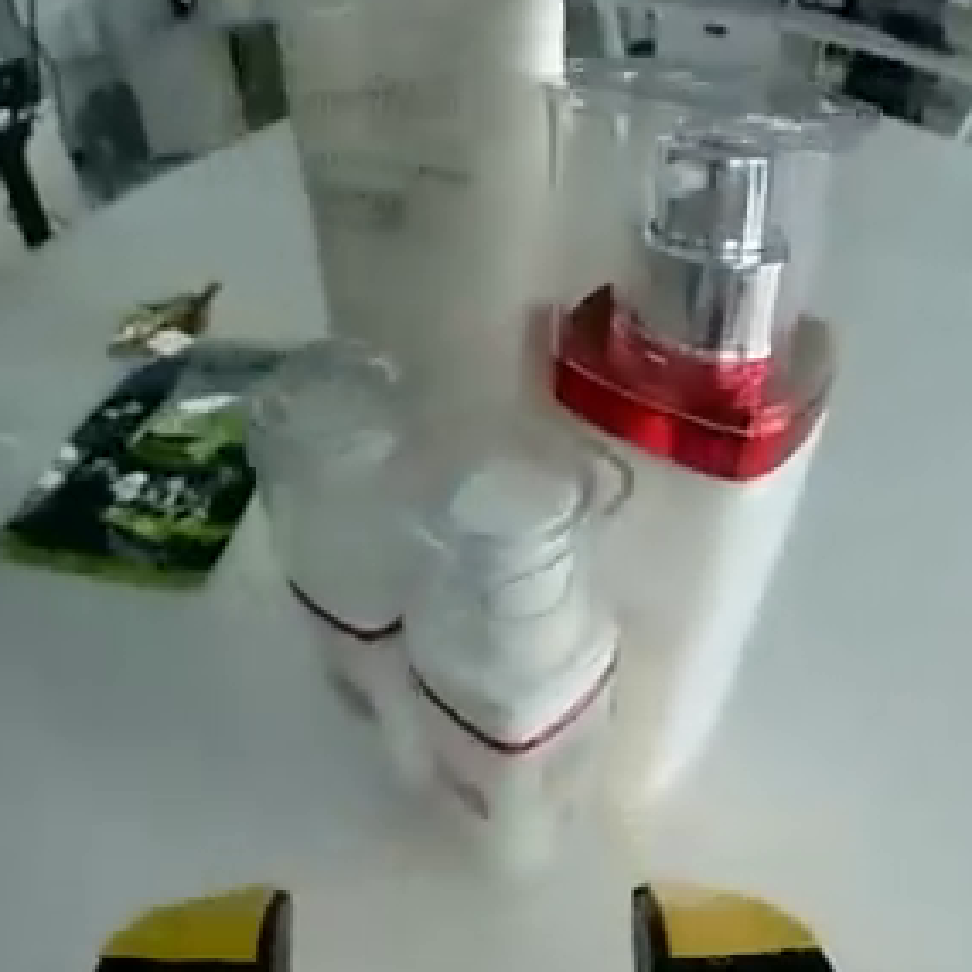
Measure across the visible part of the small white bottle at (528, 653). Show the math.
True size ~ 3.4 cm
Opposite edges: (407, 653), (615, 653)
Size in the image = 615 - 407 = 208 px
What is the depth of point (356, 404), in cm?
11.0
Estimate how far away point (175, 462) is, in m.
0.292
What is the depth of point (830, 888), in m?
0.162
